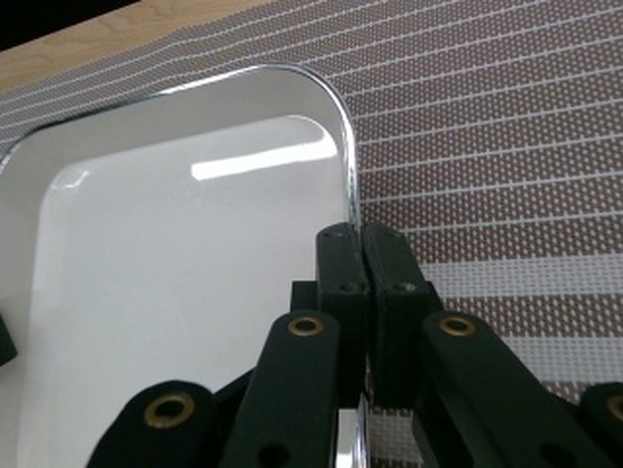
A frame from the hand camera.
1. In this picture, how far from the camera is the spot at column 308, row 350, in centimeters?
roughly 6.4cm
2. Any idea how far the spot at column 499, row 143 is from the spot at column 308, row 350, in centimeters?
roughly 11.0cm
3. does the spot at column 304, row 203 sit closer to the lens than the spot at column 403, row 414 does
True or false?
false
